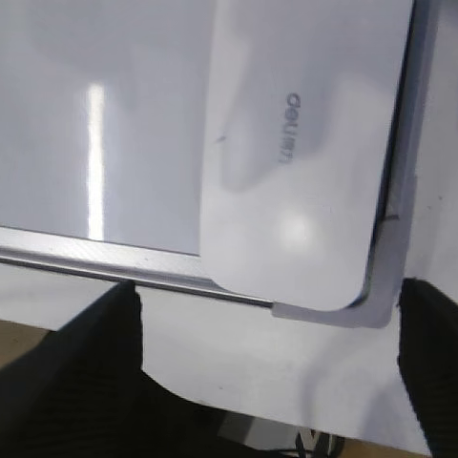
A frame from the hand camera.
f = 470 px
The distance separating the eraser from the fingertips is 6.1 centimetres.
